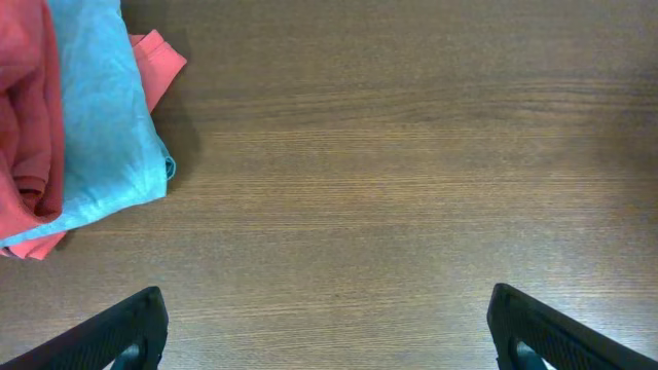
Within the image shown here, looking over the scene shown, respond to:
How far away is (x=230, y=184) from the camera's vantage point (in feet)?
1.013

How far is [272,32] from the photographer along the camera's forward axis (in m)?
0.348

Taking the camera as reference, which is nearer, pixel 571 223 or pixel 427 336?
pixel 427 336

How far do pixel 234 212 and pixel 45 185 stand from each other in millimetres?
136

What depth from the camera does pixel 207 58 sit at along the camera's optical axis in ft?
1.115

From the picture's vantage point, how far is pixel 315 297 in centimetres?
28.6

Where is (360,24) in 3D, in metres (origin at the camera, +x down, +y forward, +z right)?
(-0.171, 0.351, 0.032)

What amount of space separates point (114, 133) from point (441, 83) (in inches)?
11.90

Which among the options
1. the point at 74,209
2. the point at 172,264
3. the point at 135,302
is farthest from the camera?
the point at 172,264

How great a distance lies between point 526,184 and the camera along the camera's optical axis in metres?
0.311

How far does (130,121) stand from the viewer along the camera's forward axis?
28.2 cm

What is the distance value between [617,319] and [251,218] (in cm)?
32.9

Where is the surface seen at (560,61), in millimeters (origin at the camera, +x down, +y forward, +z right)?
(-129, 342, 238)

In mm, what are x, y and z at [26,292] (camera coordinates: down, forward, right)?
(92, 285, -263)

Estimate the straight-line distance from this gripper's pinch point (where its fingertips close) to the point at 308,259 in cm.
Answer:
20.2

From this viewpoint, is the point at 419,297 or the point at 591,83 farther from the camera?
the point at 591,83

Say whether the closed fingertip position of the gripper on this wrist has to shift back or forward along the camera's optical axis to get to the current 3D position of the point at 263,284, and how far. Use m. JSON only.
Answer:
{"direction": "forward", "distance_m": 0.193}

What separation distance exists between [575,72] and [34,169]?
481mm

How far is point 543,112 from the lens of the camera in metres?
0.328

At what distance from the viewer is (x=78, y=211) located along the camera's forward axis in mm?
255

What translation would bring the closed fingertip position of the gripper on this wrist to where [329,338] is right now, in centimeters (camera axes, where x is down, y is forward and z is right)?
(9.4, 18.3, 0.0)

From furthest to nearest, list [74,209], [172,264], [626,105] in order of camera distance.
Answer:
[626,105]
[172,264]
[74,209]

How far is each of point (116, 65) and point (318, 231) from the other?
0.753 feet

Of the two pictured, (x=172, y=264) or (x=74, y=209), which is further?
(x=172, y=264)

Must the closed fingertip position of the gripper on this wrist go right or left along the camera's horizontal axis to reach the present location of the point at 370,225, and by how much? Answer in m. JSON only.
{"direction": "right", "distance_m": 0.037}

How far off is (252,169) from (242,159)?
0.014 m

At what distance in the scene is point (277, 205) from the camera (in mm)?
304
